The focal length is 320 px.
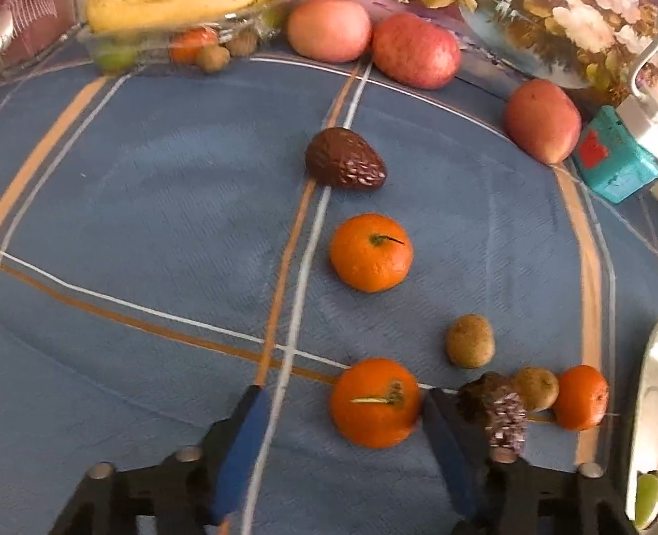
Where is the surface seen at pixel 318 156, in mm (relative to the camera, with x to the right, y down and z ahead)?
(-6, -57, 156)

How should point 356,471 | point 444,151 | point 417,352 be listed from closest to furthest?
point 356,471
point 417,352
point 444,151

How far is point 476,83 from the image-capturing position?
0.27m

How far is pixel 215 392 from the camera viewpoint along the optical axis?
0.12 metres

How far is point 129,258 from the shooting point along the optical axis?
0.14 m

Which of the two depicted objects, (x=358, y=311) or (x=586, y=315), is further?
(x=586, y=315)

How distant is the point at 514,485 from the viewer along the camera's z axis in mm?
54

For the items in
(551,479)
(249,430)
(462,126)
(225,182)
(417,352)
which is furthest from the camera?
(462,126)

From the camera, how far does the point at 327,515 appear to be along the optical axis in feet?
0.34

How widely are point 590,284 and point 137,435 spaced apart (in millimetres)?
294

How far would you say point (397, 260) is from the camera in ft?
0.43

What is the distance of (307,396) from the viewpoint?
0.12 meters

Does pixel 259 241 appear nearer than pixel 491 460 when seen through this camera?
No

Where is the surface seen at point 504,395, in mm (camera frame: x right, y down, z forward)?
(73, 51, 110)

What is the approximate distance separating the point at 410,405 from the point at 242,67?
257 millimetres

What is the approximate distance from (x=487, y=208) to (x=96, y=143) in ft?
0.87

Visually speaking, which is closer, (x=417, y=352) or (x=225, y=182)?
(x=417, y=352)

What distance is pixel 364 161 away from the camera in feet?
0.52

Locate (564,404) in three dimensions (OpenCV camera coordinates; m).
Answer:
(0.128, 0.070, 0.125)

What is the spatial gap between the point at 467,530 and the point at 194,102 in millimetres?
284

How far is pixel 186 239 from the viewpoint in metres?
0.14

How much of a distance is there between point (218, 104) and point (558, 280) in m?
0.26

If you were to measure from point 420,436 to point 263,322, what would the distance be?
0.09 metres
